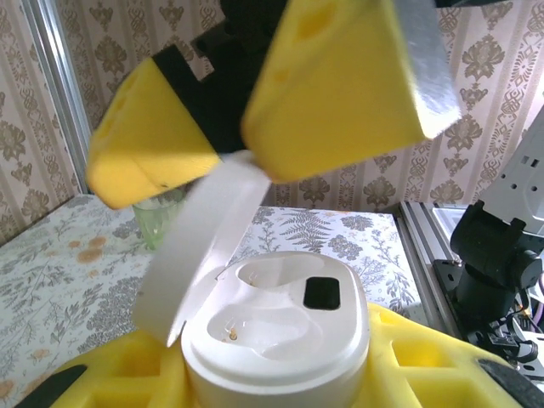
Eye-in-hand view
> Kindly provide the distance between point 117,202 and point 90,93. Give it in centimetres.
72 centimeters
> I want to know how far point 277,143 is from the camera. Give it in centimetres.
6 centimeters
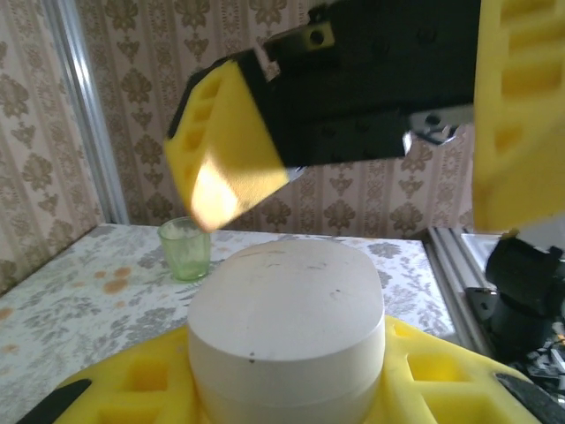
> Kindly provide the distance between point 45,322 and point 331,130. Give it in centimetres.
55 centimeters
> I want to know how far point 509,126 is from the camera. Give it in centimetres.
7 centimeters
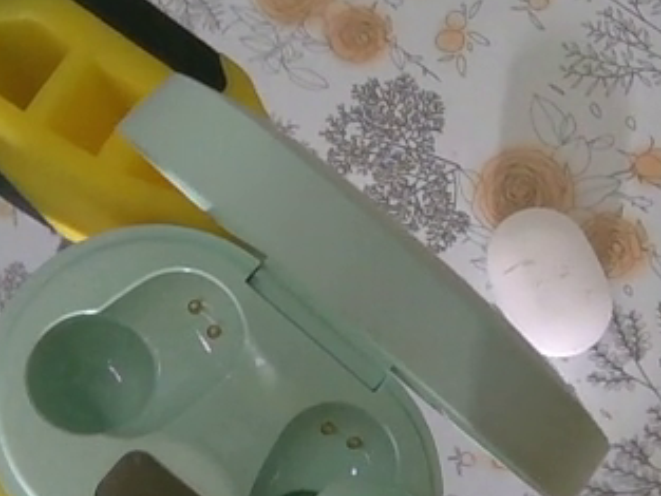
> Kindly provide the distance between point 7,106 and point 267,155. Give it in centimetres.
5 centimeters
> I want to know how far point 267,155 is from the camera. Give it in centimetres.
7 centimeters
